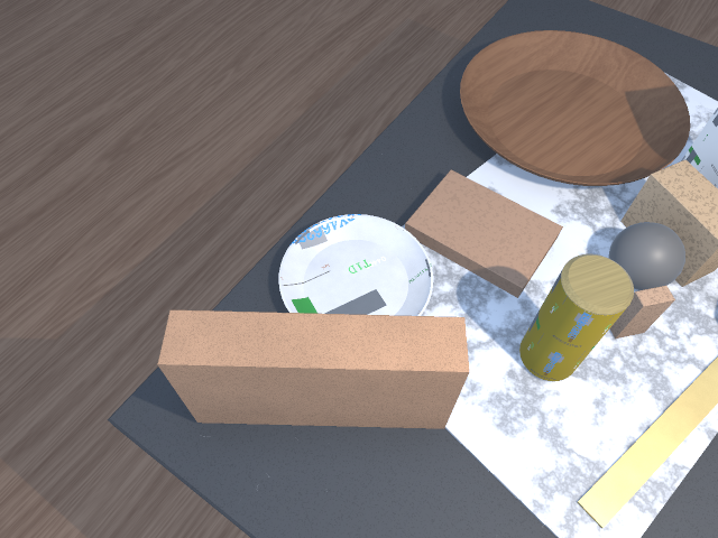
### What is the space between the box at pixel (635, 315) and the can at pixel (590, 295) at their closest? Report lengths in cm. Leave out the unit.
4.3

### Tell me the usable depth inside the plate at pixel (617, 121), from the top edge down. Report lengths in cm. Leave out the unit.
3.1

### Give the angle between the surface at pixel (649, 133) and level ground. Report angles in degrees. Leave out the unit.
28

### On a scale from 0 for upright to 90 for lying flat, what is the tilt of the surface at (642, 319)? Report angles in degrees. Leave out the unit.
0

